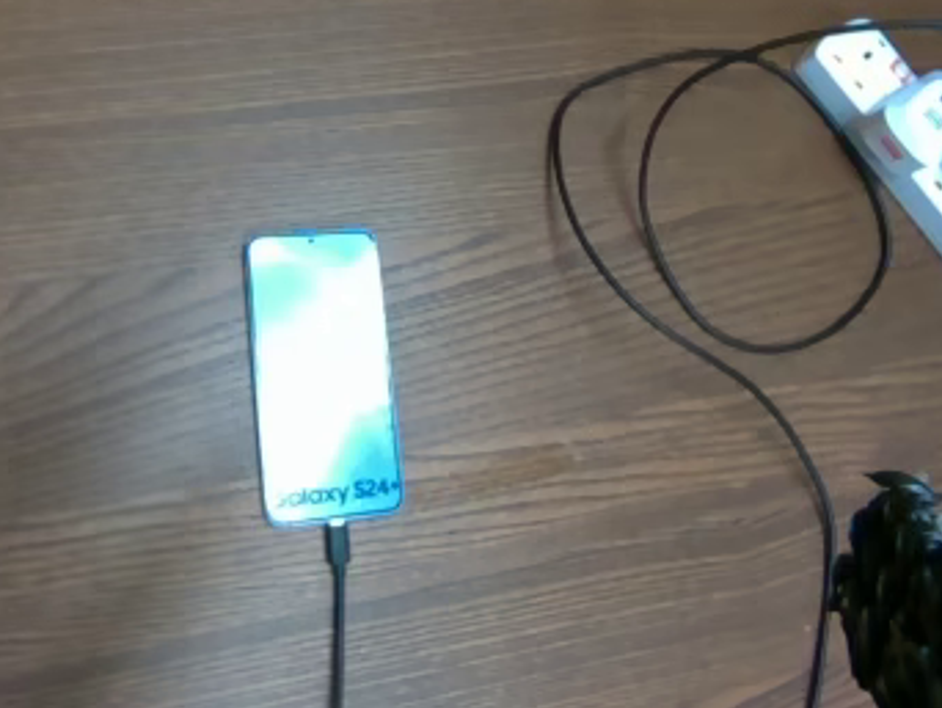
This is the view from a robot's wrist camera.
**To slide the phone away from the power strip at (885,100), which way do I push it, right or left, from the camera's view?**
Left

**To line the phone up horizontally with the power strip in the image, which way should it slide, right or left?**
Right

